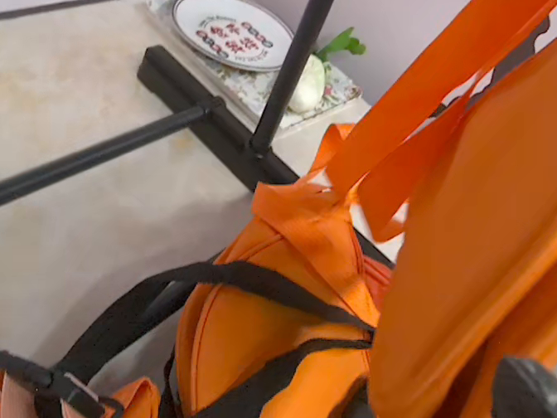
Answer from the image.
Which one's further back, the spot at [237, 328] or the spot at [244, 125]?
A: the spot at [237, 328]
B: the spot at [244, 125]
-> B
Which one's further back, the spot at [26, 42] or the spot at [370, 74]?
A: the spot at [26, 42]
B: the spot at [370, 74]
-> B
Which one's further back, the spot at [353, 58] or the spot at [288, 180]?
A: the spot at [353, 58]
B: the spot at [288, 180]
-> A
